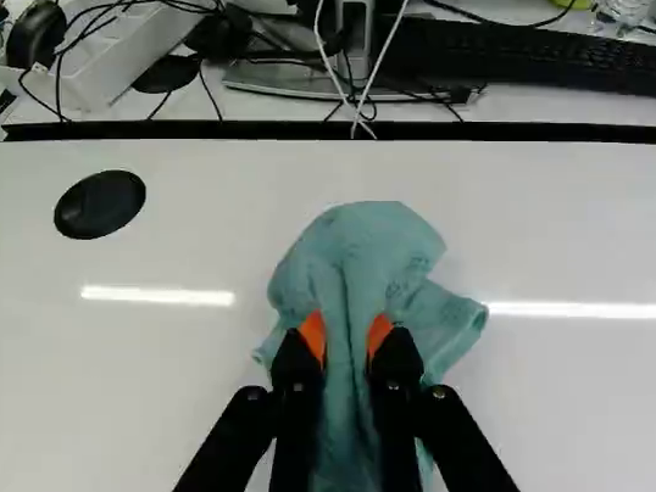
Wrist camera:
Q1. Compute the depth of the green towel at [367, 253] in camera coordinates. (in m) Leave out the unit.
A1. 0.155

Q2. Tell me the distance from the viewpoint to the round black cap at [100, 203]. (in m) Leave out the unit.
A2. 0.314

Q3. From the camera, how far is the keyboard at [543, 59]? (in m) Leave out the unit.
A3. 0.363

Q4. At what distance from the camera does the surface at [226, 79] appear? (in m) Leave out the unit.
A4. 0.400

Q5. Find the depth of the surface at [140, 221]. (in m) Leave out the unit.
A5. 0.304

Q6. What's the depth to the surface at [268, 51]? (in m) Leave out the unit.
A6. 0.380

